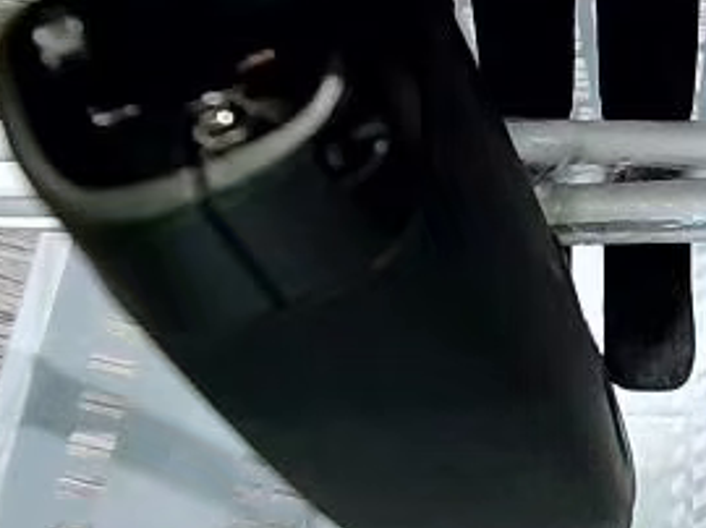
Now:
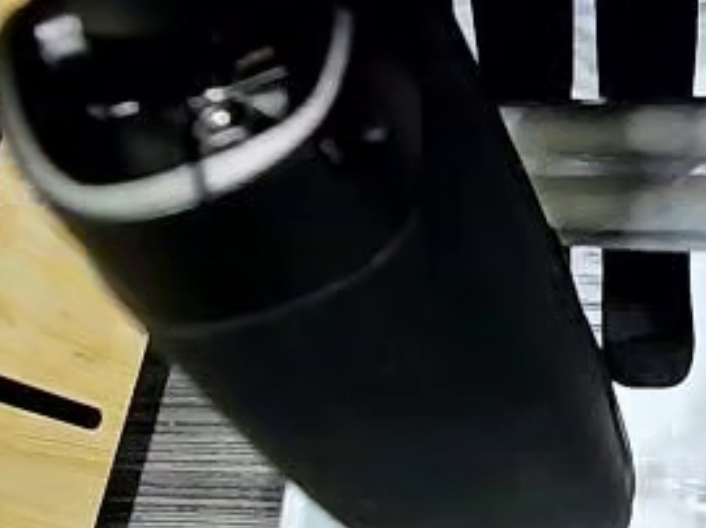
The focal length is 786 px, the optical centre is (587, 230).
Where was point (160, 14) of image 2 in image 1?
on the gripper
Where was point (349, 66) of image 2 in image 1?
on the gripper
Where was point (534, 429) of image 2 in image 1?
on the gripper
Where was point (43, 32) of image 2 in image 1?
on the gripper
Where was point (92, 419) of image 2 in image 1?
out of view
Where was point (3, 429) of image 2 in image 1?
out of view
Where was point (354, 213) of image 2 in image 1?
on the gripper
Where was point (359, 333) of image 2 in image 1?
on the gripper
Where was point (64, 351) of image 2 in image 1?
out of view
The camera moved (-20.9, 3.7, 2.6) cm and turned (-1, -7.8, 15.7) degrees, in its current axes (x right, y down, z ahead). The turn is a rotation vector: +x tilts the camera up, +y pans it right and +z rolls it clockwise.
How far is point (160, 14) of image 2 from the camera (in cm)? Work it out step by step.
In image 1: it moves with the camera, so can't triangulate
Depth ≈ 5.8 cm
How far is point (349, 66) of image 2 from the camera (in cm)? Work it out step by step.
In image 1: it moves with the camera, so can't triangulate
Depth ≈ 5.9 cm
